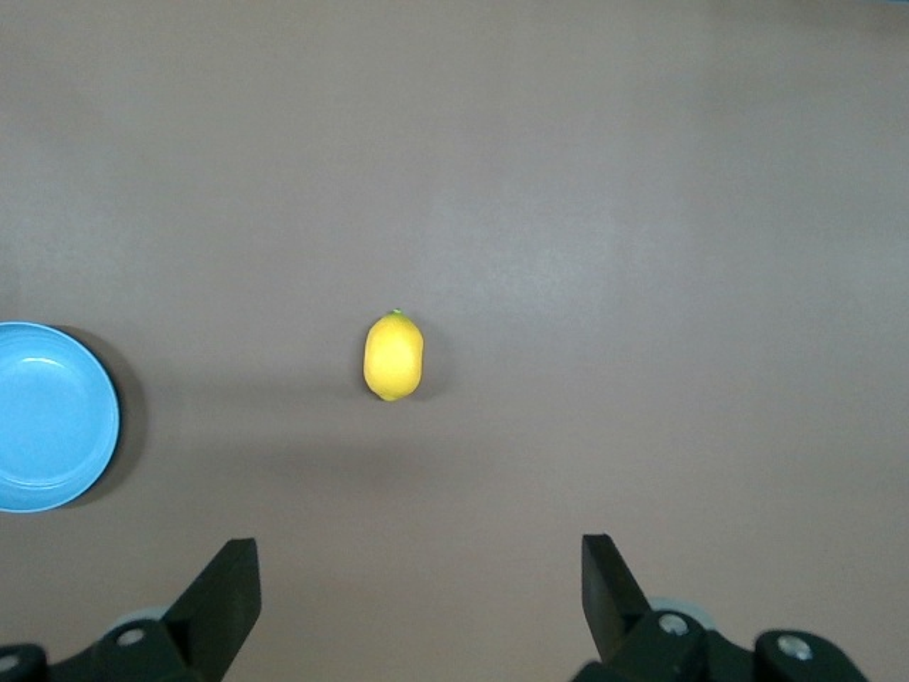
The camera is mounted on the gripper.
If you read the photo like a line of English text, does the blue plate at (50,415) come after or before the middle?
a. after
b. before
Answer: b.
For the blue plate at (50,415) to come early in a sideways sweep across the picture, which side should the sweep start on, left or right?
a. left
b. right
Answer: a.
